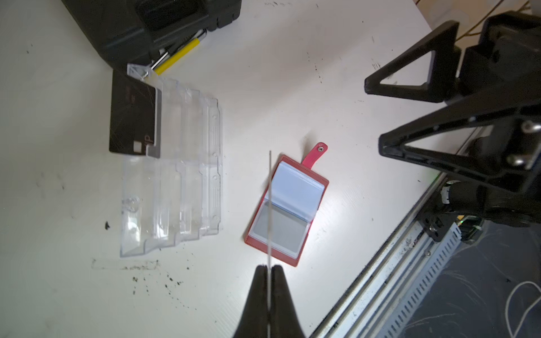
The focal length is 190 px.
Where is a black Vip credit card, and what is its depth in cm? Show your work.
Location: (136, 99)
Endpoints: (134, 154), (137, 80)
Size in pixels = sqrt((137 - 134)^2 + (154 - 80)^2) = 74 px
Physical size ≈ 8.4 cm
Depth = focal length * physical size / size in pixels = 190 * 8.4 / 74 = 21.6 cm
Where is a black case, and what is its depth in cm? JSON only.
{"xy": [128, 28], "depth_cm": 25.0}
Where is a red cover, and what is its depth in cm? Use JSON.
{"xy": [320, 148], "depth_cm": 33.5}
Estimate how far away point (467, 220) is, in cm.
41.2
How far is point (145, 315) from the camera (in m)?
0.28
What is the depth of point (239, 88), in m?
0.34
